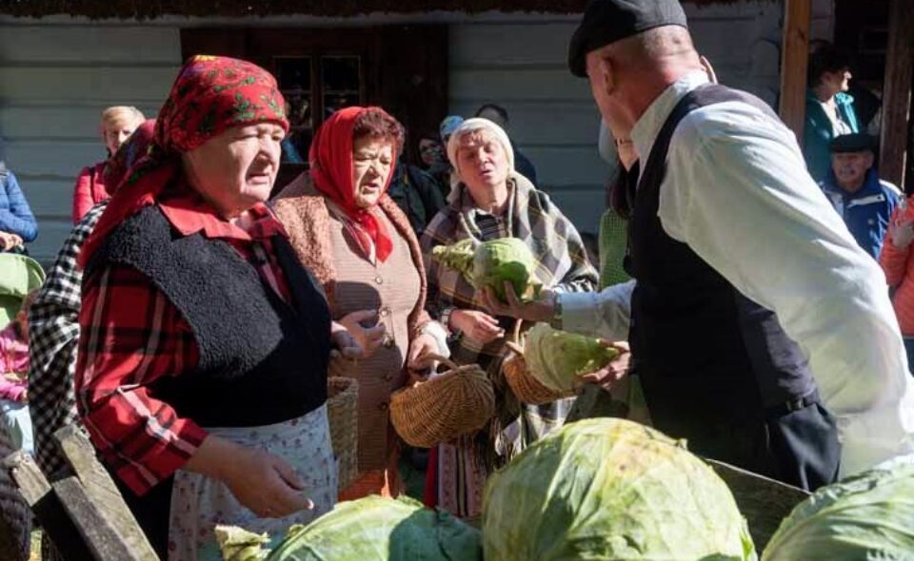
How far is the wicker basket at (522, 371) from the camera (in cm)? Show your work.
Opposite edges: (506, 341), (563, 398)
Real size ≈ 29.3 cm
Size in pixels = √((563 − 506)² + (398 − 341)²) = 81 px
Focal length ≈ 980 px
Distance = focal length × real size ÷ size in pixels = 980 × 29.3 ÷ 81 = 354.5 cm
